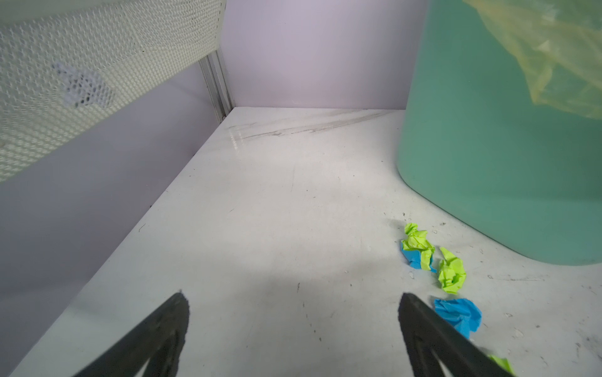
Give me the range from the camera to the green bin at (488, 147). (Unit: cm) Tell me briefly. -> The green bin at (488, 147) has a depth from the camera of 15.1 cm.
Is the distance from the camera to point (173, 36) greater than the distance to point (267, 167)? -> Nope
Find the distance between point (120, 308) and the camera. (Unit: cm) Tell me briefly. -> Point (120, 308) appears at a camera distance of 18.5 cm.
